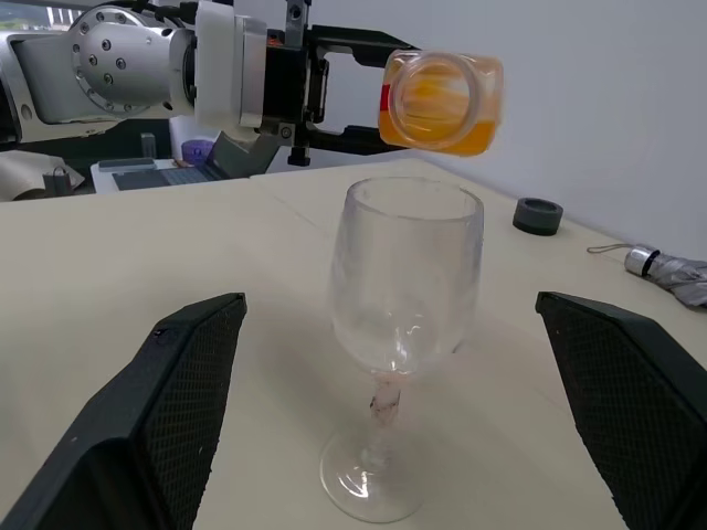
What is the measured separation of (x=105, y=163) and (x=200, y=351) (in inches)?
46.76

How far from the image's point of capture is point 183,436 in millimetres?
68

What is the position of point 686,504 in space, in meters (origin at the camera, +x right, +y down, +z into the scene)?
(0.047, 0.034, 0.060)

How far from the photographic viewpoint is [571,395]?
8.9 centimetres

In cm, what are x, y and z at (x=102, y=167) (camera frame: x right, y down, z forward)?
(-59.4, -23.7, 104.7)

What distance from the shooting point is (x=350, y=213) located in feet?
0.584

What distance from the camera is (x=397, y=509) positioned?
24.5 centimetres

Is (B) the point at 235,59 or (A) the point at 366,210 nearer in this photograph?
(A) the point at 366,210

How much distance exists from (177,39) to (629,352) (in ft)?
0.857

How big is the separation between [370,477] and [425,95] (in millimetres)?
217

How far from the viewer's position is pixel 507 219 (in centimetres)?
67.7

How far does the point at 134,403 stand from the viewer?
6.0 centimetres

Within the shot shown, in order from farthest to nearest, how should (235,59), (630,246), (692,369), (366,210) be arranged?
1. (630,246)
2. (235,59)
3. (366,210)
4. (692,369)

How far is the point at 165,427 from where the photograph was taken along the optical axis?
6.3cm

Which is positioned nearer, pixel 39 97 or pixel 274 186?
pixel 39 97

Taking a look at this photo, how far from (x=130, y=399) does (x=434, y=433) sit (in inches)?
10.52

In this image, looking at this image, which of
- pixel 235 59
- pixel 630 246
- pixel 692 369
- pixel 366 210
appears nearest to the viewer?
pixel 692 369

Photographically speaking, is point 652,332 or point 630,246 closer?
point 652,332

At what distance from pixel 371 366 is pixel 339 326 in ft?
0.078

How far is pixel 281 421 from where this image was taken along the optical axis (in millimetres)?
292

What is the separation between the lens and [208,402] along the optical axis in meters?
0.078

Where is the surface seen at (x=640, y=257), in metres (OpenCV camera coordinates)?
(0.359, -0.008, 0.528)

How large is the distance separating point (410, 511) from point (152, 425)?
227mm
